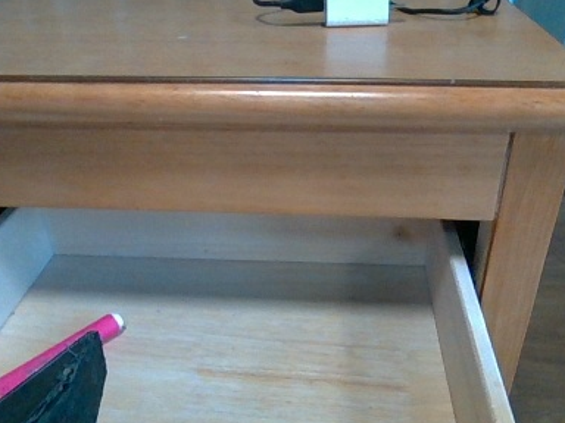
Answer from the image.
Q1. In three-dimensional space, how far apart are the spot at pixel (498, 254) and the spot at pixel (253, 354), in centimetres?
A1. 18.4 cm

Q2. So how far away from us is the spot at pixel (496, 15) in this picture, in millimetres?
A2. 474 mm

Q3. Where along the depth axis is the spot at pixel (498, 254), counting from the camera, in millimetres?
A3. 383 mm

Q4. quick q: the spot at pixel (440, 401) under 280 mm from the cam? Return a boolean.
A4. False

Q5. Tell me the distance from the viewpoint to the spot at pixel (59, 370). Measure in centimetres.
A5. 8.6 cm

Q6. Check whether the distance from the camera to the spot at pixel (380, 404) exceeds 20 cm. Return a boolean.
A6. True

